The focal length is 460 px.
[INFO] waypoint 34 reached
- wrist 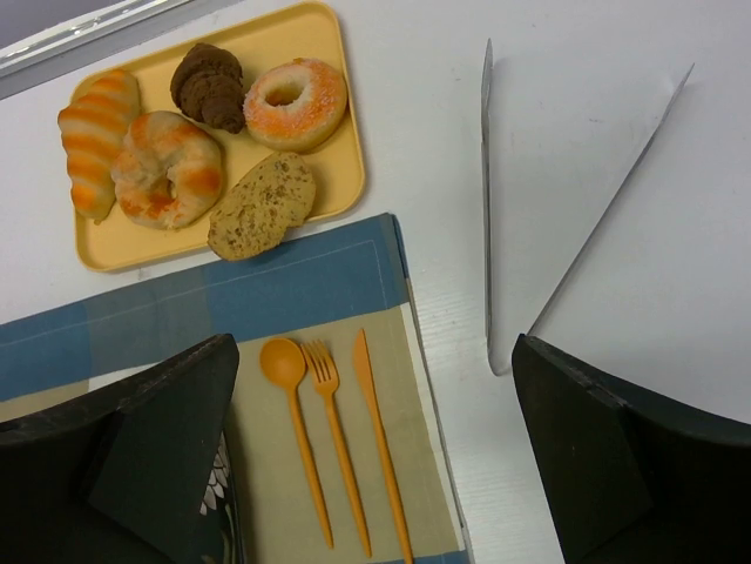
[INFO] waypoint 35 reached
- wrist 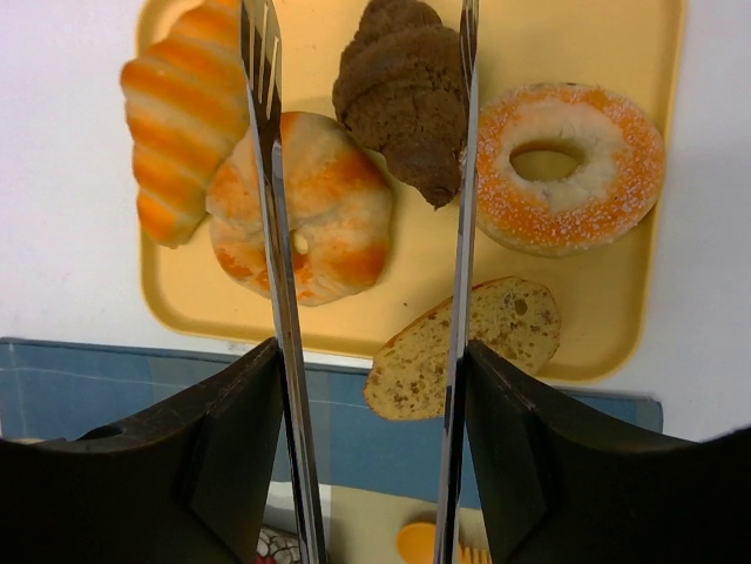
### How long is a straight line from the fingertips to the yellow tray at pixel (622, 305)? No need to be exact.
0.16 m

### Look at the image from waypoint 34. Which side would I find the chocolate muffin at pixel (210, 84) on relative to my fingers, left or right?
Left

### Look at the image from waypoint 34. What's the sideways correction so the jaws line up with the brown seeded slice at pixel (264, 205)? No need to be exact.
0.09 m to the left

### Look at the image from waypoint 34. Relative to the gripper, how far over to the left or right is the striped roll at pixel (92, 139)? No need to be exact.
0.27 m to the left

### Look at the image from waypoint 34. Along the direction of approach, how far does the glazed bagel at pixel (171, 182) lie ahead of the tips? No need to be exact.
0.29 m

